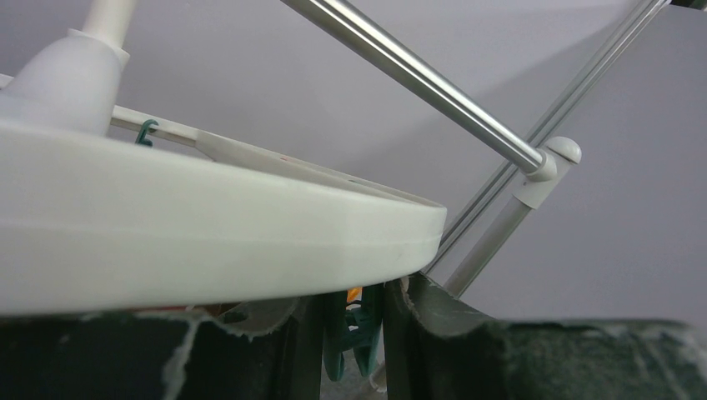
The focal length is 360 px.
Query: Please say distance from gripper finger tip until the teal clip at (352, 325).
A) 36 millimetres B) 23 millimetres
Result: A)
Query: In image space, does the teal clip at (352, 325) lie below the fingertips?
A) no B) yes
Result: B)
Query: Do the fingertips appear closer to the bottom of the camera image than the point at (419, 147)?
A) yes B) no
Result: A)
